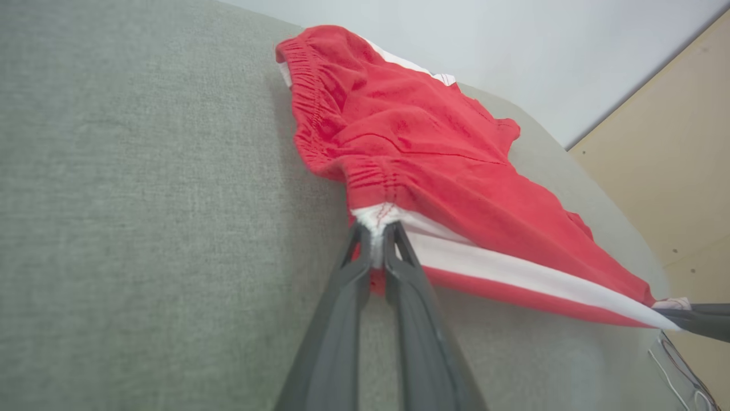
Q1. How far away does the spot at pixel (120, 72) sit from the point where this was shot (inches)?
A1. 5.9 in.

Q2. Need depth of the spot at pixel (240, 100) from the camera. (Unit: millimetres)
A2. It's about 181 mm away.

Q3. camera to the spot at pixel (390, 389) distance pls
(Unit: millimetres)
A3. 130 mm, roughly.

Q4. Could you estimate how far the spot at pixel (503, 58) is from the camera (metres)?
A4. The camera is 0.711 m from the spot at pixel (503, 58).

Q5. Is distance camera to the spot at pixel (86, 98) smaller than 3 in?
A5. No.

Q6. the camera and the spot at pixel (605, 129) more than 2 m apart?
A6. No.

